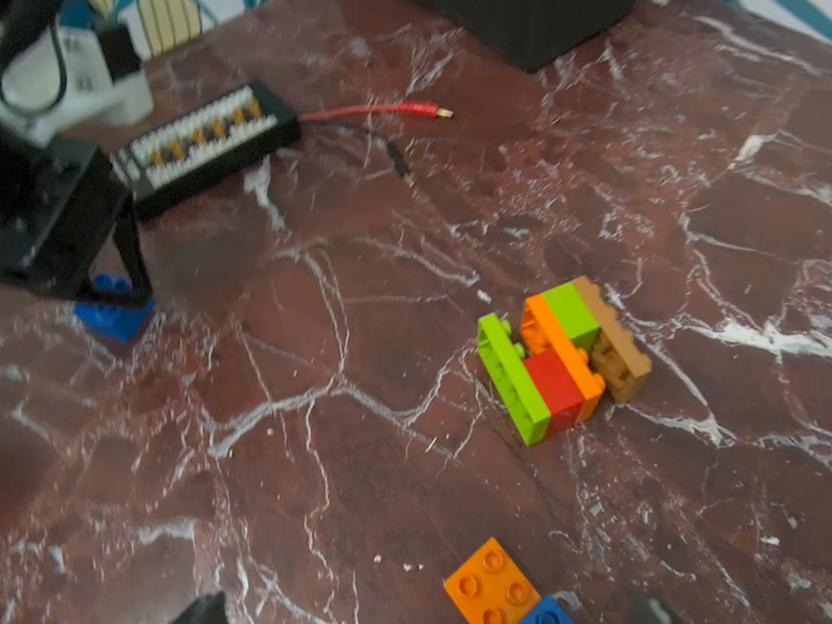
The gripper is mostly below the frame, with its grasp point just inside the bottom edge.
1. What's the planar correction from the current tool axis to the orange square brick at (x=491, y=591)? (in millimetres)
right 30mm and down 111mm
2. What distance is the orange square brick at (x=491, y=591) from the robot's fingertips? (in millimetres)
147mm
